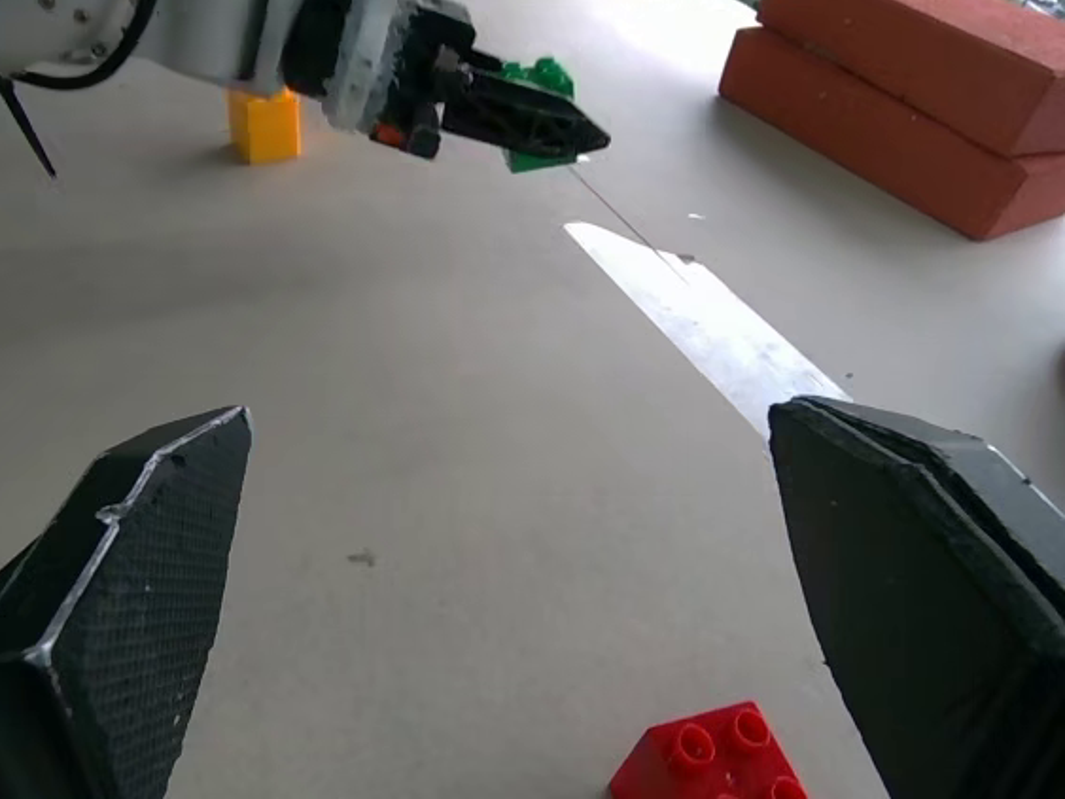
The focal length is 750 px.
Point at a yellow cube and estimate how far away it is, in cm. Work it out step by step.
Location: (263, 124)
Edges: (230, 127), (302, 124)
Size in pixels = √((302 − 230)² + (127 − 124)²) = 72 px
Physical size ≈ 4.1 cm
Depth = focal length × physical size / size in pixels = 750 × 4.1 / 72 = 42.7 cm
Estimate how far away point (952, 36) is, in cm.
44.4
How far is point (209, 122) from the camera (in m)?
0.463
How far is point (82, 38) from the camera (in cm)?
26.6
